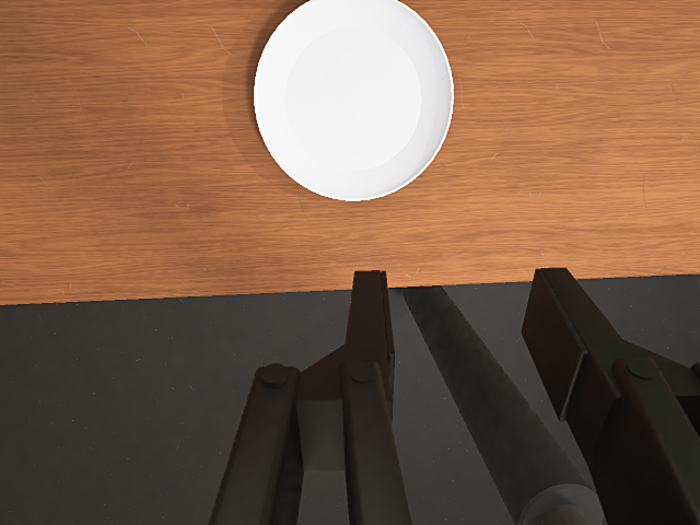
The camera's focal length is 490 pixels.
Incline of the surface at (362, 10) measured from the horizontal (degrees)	27°
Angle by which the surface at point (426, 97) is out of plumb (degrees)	69°
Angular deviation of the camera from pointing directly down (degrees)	17°
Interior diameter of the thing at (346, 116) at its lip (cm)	15 centimetres
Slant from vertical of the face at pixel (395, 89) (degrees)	90°
